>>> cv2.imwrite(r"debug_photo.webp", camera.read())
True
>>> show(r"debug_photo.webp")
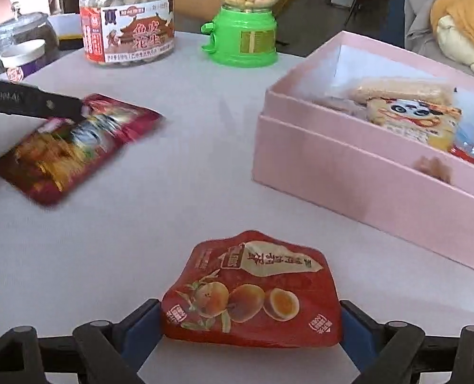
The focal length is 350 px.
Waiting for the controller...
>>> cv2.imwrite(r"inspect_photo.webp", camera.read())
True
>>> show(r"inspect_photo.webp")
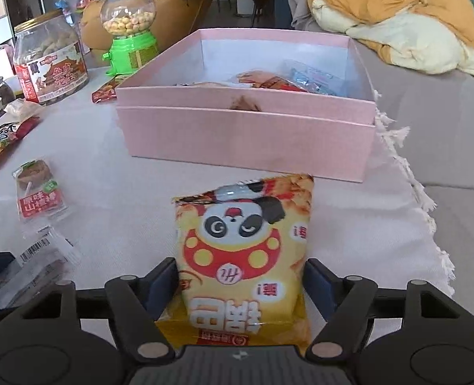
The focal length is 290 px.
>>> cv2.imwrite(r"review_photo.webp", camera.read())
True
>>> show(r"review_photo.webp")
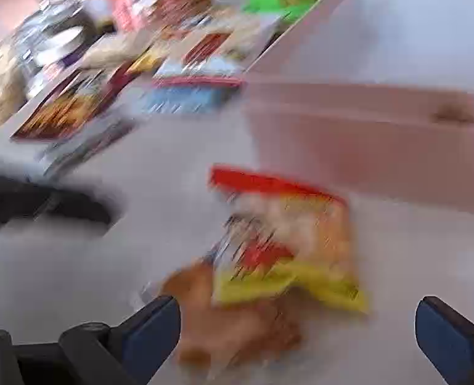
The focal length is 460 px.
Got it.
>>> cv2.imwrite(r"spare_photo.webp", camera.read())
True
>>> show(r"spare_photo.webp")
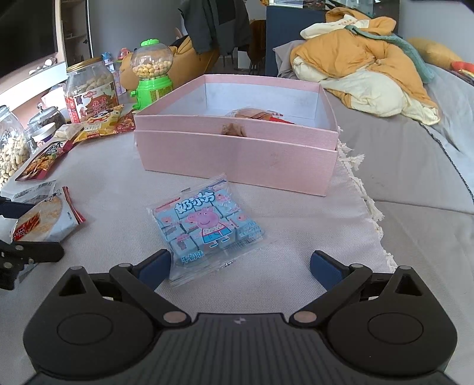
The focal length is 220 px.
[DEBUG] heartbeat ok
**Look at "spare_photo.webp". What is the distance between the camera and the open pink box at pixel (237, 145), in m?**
approximately 0.188 m

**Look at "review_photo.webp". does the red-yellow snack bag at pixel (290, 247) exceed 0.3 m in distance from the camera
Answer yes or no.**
no

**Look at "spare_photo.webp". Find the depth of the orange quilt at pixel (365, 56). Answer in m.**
approximately 0.660 m

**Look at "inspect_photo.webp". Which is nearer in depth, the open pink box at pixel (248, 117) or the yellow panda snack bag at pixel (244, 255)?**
the yellow panda snack bag

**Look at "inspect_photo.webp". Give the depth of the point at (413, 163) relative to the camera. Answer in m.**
approximately 0.376 m

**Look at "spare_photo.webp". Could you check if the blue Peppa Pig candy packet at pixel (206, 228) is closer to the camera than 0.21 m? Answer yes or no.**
yes

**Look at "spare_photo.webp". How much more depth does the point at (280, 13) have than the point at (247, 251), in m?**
approximately 0.873 m

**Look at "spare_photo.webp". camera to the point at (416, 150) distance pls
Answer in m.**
approximately 0.442 m

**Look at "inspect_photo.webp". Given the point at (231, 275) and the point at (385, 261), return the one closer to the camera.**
the point at (231, 275)

